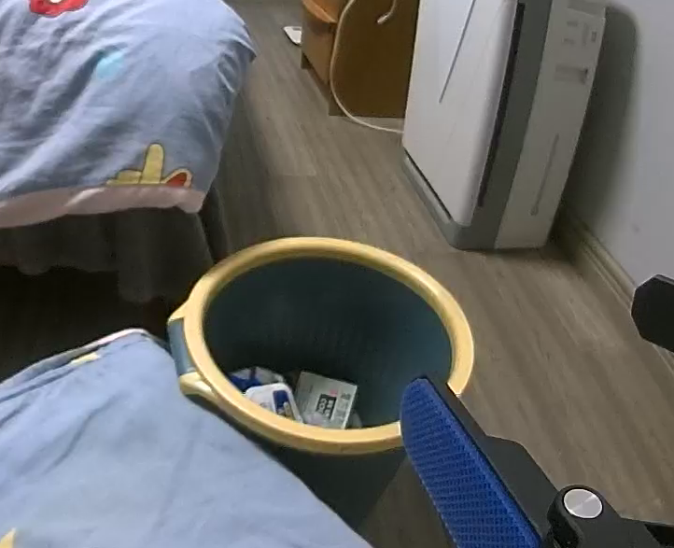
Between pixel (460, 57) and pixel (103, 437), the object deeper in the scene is pixel (460, 57).
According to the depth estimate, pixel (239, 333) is 59.0 cm from the camera.
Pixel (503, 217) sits 111.7 cm from the camera.
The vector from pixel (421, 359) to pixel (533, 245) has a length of 69.6 cm.
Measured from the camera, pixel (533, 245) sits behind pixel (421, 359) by 59.4 cm.
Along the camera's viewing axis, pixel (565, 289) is 108.6 cm out.
